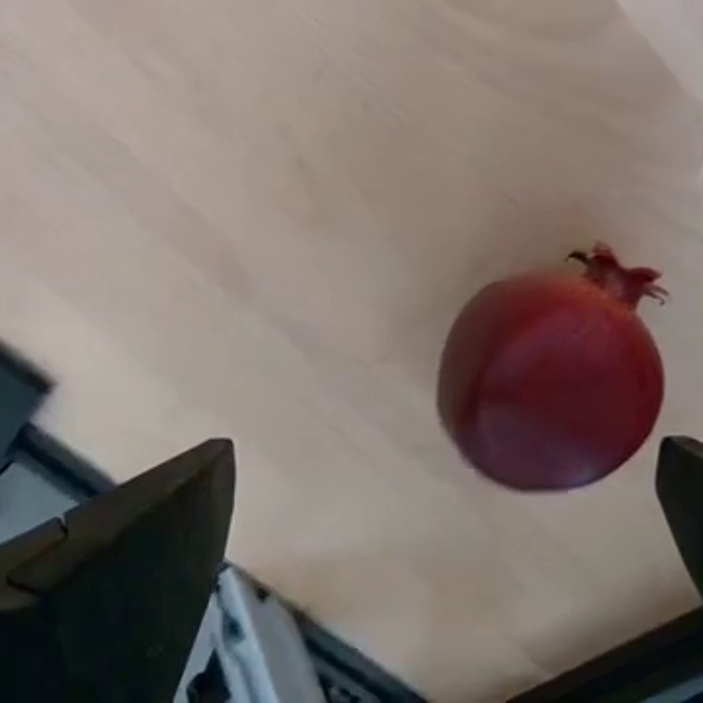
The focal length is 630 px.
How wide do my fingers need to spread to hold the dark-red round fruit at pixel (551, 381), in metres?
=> roughly 0.044 m
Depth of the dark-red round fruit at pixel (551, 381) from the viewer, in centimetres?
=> roughly 12.0 cm
